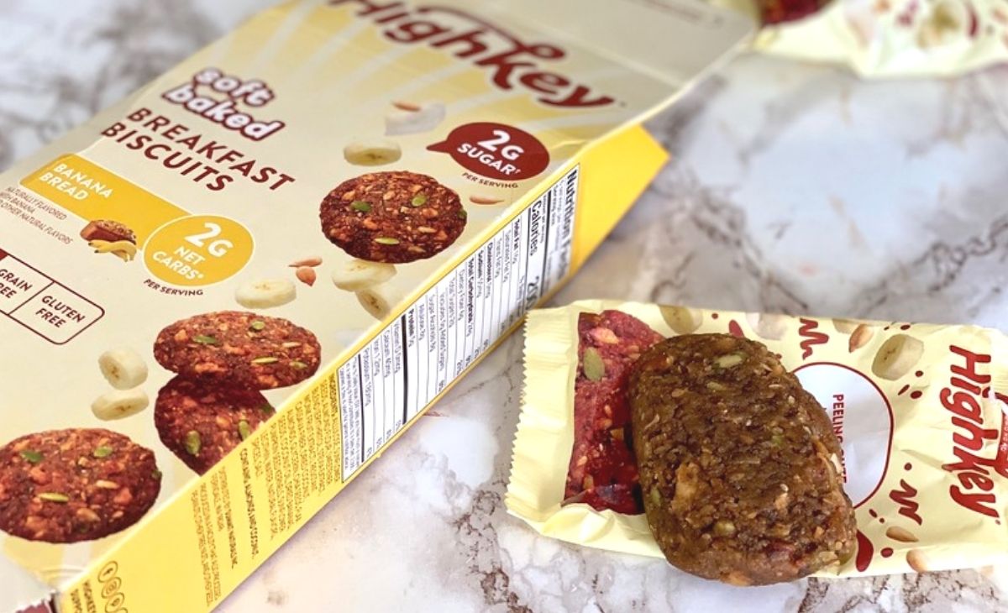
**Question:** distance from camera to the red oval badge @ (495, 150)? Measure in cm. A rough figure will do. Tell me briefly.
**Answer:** Its depth is about 46 cm.

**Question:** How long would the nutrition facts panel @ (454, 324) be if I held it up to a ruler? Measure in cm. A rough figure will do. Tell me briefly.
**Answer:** Around 11 cm long.

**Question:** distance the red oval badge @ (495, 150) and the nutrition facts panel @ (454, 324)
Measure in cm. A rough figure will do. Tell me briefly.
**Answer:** About 5 cm.

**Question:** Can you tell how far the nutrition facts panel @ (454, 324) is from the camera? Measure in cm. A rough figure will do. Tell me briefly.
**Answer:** Around 44 cm.

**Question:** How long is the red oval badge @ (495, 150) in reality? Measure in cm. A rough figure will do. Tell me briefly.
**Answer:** Probably 3 cm.

